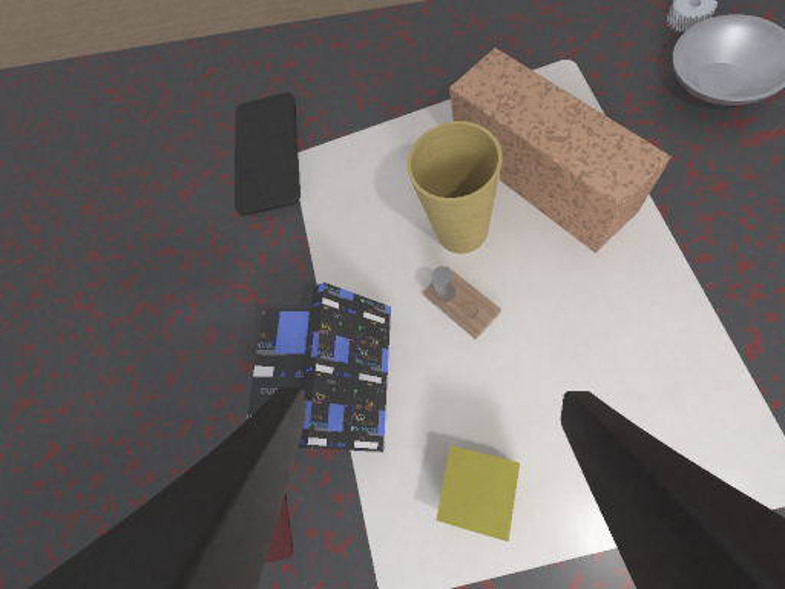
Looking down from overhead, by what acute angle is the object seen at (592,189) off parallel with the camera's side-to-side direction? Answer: 48°
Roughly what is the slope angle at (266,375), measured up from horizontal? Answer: 0°
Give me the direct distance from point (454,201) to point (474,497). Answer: 21 cm
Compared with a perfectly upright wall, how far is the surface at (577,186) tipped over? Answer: 1°
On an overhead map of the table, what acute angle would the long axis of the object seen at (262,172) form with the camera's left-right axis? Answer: 83°
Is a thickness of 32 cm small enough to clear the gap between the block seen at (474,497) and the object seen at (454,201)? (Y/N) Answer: N
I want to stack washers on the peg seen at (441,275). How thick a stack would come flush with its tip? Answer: 4 cm
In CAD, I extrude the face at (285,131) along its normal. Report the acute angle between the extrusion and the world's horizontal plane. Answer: 88°
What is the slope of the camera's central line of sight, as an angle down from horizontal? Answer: 67°
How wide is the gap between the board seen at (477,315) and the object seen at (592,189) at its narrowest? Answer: 10 cm
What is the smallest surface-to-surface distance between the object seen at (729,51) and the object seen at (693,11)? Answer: 2 cm
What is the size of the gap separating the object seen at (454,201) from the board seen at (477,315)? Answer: 2 cm
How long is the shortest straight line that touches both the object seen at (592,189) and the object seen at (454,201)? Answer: 3 cm
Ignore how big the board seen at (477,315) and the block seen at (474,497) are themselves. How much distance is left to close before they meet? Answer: 9 cm
